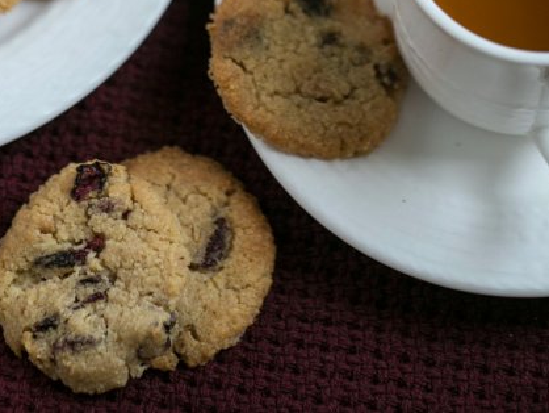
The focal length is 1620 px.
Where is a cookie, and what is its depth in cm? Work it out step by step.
Pixel: (91, 276)
Edges: (80, 389), (99, 161)
Span in the image = sqrt((99 - 80)^2 + (389 - 161)^2) = 229 px
Physical span: about 6.2 cm
Distance from the camera = focal length * physical span / span in the image = 1620 * 6.2 / 229 = 43.9 cm
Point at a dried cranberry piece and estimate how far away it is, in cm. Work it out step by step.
Pixel: (71, 254)
Edges: (37, 266), (104, 242)
Span in the image = sqrt((104 - 37)^2 + (266 - 242)^2) = 71 px
Physical span: about 1.9 cm
Distance from the camera = focal length * physical span / span in the image = 1620 * 1.9 / 71 = 43.4 cm
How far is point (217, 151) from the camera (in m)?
0.478
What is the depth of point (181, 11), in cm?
49.5
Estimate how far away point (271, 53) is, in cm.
44.9
